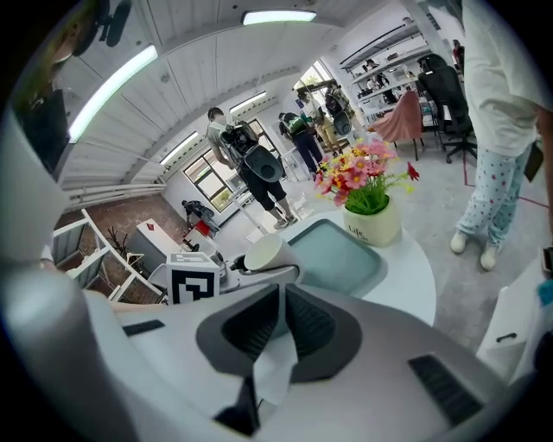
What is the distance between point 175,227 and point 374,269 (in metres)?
4.562

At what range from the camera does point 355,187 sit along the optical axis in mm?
175

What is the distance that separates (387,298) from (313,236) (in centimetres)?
24.7

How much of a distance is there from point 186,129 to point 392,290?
415.5cm

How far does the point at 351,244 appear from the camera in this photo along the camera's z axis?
0.909 ft

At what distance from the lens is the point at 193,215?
3904mm

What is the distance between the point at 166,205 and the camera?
3.560 m

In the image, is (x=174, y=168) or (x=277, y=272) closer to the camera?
(x=277, y=272)

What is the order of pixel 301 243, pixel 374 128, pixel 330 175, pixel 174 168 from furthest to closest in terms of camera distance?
pixel 174 168 > pixel 374 128 > pixel 301 243 > pixel 330 175

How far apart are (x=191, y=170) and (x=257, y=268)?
514.5 cm

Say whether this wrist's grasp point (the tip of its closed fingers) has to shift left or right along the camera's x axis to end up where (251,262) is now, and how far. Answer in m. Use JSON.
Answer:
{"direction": "left", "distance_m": 0.039}

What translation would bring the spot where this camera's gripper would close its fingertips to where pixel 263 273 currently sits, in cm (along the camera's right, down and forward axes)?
(-1.7, 2.6, 7.5)

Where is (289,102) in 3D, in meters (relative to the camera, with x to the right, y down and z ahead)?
(0.392, -4.881, 4.359)

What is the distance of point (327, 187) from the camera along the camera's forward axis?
0.682 ft

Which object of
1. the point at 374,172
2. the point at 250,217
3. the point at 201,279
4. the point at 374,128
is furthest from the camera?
the point at 250,217

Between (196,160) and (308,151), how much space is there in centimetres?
386.0

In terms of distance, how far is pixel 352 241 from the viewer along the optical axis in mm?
278

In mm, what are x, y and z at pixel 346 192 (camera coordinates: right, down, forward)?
(104, -41, 192)

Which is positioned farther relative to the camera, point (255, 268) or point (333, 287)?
point (333, 287)

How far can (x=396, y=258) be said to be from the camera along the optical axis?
190mm

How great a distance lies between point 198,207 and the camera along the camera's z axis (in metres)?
3.735

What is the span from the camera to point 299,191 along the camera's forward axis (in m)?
2.697

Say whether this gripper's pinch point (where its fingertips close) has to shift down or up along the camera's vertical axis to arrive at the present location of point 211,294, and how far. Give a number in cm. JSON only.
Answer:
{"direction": "down", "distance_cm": 3.8}

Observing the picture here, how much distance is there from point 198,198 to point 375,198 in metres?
5.065

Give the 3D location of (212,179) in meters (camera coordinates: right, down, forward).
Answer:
(-2.450, -1.436, 4.259)

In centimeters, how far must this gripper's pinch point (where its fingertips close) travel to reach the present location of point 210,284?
8.5

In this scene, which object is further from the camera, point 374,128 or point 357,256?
point 374,128
